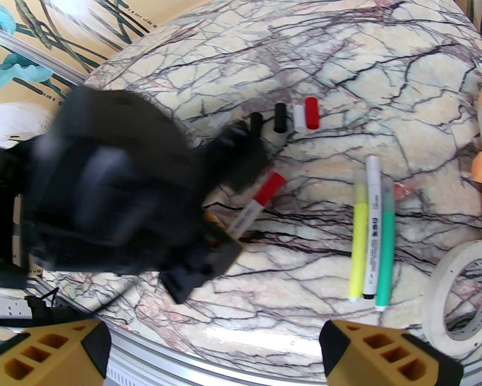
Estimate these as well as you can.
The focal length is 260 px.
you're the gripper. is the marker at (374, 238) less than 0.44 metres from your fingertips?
Yes.

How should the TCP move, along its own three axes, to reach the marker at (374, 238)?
Right 0.147 metres / down 0.045 metres / forward 0.106 metres.

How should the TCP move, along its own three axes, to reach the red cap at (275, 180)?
Right 0.059 metres / down 0.022 metres / forward 0.185 metres.

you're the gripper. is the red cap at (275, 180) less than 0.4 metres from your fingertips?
Yes.

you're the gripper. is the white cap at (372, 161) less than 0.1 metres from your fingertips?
No.

